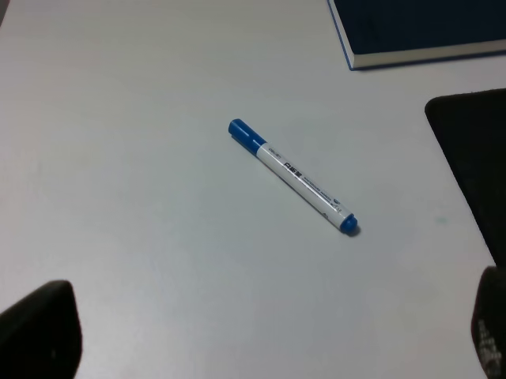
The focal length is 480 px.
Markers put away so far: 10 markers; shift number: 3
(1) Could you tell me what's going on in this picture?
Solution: A white marker with a blue cap lies on a smooth, pale tabletop. A dark blue book is partly visible at the top right, with a flat black item below it at the right edge. The dark tips of a gripper show at the lower left and right.
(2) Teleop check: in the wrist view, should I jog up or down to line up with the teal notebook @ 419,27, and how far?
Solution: Up by 3.8 centimetres.
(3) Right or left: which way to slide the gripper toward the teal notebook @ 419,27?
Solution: Right.
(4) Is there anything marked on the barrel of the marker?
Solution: Yes, there is small dark printing along its barrel.
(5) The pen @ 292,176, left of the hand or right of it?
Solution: Right.
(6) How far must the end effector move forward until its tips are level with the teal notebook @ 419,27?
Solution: Approximately 40.6 centimetres.
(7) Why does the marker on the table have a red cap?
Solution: Its cap is blue, not red.
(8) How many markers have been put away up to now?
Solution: So far, 10 markers have been put away.
